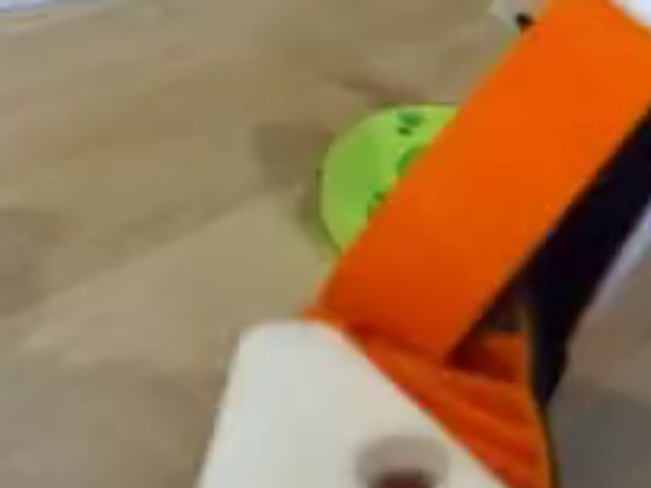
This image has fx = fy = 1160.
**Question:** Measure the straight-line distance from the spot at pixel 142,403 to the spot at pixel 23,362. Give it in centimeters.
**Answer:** 3.8 centimeters.

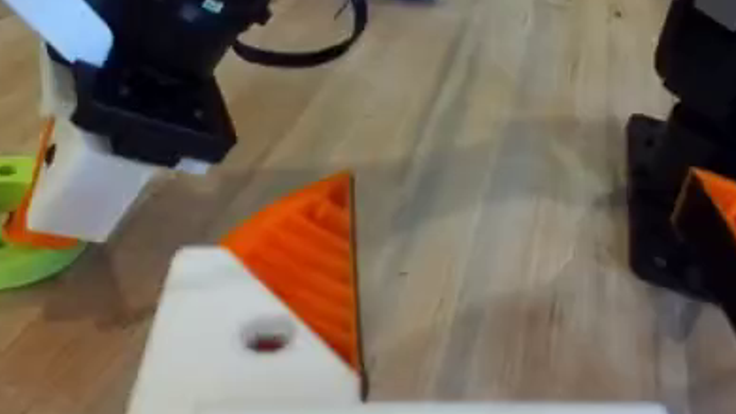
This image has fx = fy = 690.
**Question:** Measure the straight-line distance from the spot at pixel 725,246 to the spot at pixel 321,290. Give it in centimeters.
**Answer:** 9.9 centimeters.

